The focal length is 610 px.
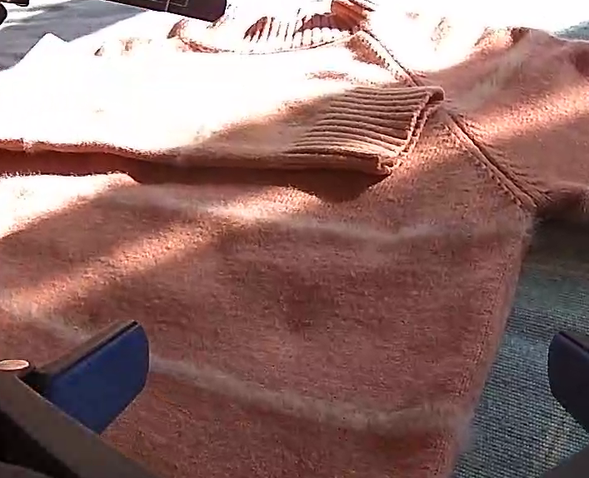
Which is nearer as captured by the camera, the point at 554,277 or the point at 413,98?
the point at 554,277

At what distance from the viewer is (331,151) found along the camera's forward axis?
315 mm

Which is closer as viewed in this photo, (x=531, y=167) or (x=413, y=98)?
(x=531, y=167)

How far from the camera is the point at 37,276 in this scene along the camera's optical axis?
13.07 inches

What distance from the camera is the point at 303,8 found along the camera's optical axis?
0.516 m

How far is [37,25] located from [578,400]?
794mm

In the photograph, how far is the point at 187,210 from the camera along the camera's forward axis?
12.94 inches

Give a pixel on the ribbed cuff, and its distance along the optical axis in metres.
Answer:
(373, 130), 0.322 metres

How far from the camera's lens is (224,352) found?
0.848 ft

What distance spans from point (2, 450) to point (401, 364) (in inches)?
6.67

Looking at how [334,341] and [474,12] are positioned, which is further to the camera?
[474,12]

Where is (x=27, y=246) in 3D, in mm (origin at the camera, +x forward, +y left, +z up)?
(355, 163, -7)

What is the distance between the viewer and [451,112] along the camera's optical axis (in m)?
0.325

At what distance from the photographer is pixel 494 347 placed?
0.219 m

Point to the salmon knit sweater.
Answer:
(306, 246)

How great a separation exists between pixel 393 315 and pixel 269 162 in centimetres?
12.5

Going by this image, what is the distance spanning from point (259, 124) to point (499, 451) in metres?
0.236

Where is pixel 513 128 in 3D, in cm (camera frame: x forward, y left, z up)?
(30.4, -11.3, 5.6)

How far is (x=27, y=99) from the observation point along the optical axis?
508 mm
